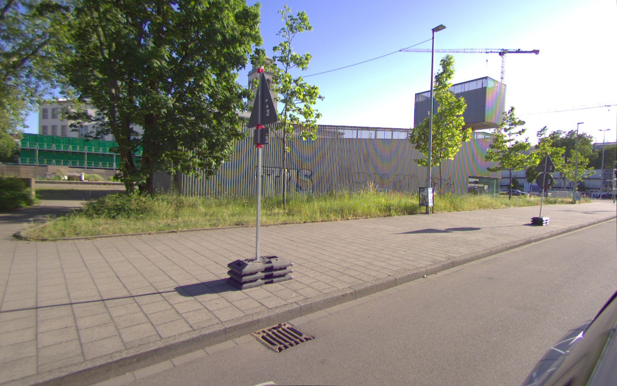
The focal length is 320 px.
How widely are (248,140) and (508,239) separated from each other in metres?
14.5

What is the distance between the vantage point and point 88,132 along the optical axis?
33.0 feet

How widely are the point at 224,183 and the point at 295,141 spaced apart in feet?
18.4

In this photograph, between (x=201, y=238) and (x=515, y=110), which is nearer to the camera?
(x=201, y=238)

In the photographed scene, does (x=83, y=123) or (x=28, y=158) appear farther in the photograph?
(x=28, y=158)

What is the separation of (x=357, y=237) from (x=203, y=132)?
20.9 ft

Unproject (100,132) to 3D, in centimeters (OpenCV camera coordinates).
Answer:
(-676, -180, 1059)

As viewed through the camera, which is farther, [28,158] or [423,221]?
[28,158]

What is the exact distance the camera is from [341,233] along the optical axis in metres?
8.81

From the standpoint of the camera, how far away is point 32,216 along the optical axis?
31.3ft

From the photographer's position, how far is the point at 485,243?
8.26m

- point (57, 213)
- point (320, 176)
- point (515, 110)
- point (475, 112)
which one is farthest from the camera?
point (475, 112)

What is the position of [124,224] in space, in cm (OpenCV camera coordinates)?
(-473, 89, 838)

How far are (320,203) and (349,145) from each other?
11.1 meters

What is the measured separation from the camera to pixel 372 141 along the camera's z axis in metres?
25.4

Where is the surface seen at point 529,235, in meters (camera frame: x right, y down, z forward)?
(6.97, 1.37, 9.90)

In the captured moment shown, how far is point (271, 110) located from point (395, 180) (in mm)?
24133

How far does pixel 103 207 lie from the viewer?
389 inches

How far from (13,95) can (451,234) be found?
93.1 ft

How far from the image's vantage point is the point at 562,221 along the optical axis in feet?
47.0

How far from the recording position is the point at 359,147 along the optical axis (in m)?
24.6

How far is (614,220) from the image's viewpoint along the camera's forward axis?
56.3 feet

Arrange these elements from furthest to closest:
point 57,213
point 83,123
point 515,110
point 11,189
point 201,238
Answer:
point 515,110
point 11,189
point 57,213
point 83,123
point 201,238
